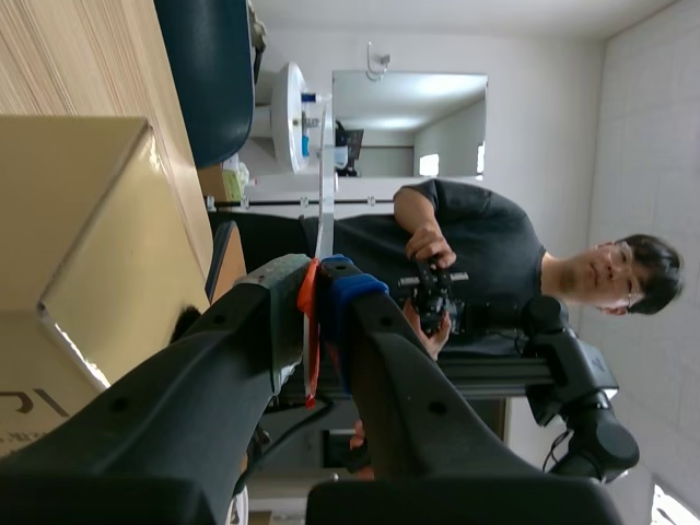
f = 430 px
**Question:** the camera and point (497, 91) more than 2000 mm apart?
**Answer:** yes

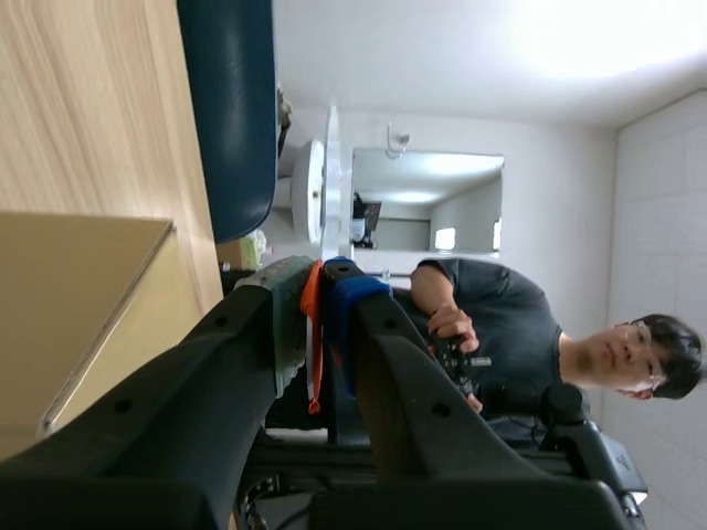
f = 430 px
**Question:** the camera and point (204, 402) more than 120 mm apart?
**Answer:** no

